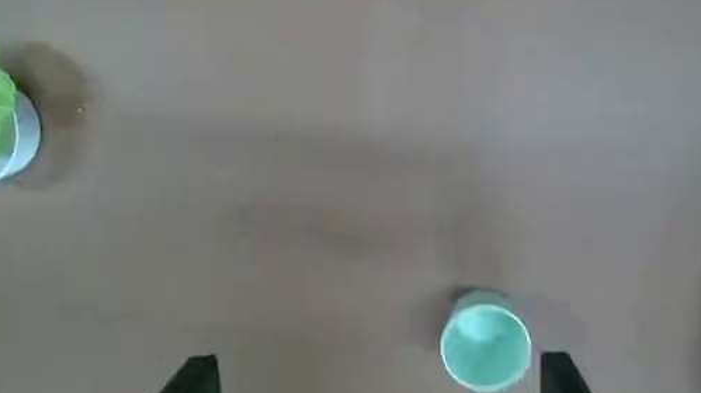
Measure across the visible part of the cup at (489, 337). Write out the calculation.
True size ~ 8.5 cm
Endpoints: (445, 369), (518, 317)
Size in pixels = sqrt((518 - 445)**2 + (369 - 317)**2) = 90 px
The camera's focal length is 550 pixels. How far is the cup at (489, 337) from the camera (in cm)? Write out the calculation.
Distance from the camera = focal length * true size / size in pixels = 550 * 8.5 / 90 = 51.9 cm
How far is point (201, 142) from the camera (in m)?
0.561
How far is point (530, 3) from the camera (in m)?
0.525
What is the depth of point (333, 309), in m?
0.565
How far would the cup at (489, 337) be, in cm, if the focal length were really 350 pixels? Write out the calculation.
Distance from the camera = focal length * true size / size in pixels = 350 * 8.5 / 90 = 33.1 cm
